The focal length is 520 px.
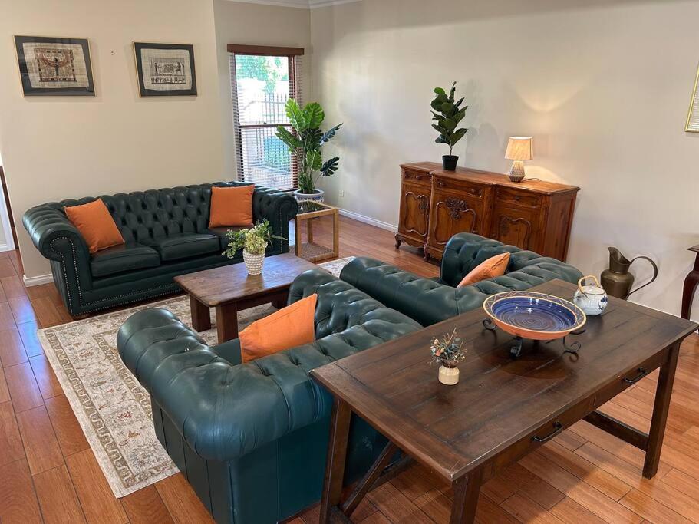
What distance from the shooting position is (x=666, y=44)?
4020 mm

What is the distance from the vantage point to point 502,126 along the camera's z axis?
17.5 feet

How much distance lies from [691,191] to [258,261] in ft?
11.2

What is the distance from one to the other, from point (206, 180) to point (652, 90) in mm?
4440

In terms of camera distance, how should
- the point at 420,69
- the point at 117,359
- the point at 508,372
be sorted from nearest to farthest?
the point at 508,372 → the point at 117,359 → the point at 420,69

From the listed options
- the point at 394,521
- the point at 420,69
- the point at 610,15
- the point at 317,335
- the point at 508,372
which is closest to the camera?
the point at 508,372

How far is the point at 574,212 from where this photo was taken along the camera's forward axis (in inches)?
191

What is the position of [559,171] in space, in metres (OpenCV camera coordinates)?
(1.99, -0.86, 4.90)

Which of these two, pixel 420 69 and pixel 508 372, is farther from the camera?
pixel 420 69

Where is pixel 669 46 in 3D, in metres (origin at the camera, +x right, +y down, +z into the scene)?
(2.48, -1.67, 4.00)

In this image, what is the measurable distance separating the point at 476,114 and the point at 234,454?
474 centimetres

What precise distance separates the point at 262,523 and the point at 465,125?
470cm

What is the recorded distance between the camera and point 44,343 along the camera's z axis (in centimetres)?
387

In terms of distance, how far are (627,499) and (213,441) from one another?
6.57 feet

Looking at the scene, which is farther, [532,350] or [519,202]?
[519,202]

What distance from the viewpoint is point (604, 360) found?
1983mm

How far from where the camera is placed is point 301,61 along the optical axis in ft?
25.1

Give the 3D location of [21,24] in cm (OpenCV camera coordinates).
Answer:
(-284, -205, 447)

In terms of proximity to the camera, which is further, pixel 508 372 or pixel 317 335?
pixel 317 335

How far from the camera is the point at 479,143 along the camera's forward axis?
5.60 metres

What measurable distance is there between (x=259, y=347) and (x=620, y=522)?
182 cm

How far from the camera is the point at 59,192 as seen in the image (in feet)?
16.3

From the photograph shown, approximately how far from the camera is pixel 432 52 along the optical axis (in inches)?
233
